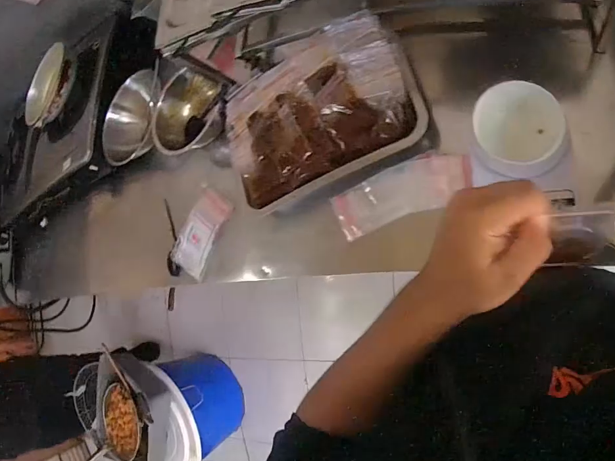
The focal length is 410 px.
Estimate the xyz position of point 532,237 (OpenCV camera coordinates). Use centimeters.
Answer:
(14.7, 0.1, 23.8)

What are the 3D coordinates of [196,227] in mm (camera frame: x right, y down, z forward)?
(-201, -11, 711)

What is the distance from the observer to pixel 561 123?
0.401m

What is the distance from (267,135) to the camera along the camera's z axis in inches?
24.45

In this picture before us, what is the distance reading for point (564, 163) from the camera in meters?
0.446

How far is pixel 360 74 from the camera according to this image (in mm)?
546

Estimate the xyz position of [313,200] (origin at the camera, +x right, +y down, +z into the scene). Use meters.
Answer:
(0.008, -0.044, 0.612)

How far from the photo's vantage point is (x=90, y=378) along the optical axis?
59.05 inches

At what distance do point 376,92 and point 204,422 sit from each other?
183.9 centimetres

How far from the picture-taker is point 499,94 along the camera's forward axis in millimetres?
423

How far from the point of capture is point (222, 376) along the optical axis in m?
1.753

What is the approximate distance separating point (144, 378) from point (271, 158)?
3.877 ft

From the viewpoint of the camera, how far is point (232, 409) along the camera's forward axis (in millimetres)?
1806

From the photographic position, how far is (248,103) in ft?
2.100
